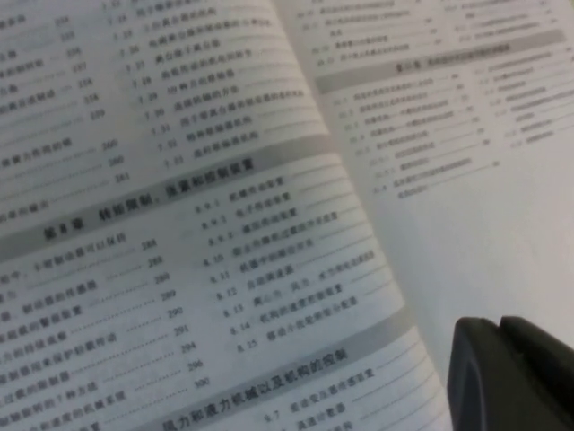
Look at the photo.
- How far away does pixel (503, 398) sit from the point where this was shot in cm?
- About 8.0 cm.
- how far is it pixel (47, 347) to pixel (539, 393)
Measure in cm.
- About 12.9 cm.
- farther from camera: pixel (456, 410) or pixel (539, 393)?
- Pixel (456, 410).
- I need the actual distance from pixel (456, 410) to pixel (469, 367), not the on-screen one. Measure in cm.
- About 1.6 cm.
